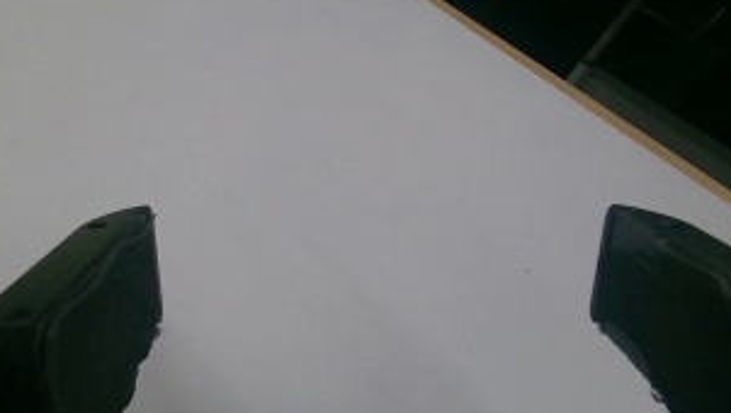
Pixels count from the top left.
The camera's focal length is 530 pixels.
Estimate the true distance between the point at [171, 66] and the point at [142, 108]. Roughly 3.7 centimetres.
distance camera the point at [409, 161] Its depth is about 25.1 centimetres.
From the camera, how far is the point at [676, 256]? 7.9 centimetres from the camera.
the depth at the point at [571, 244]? That's 25.7 centimetres.
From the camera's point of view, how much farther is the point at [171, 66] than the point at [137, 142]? It's 4.2 centimetres farther away.
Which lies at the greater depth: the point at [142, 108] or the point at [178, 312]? Farther: the point at [142, 108]
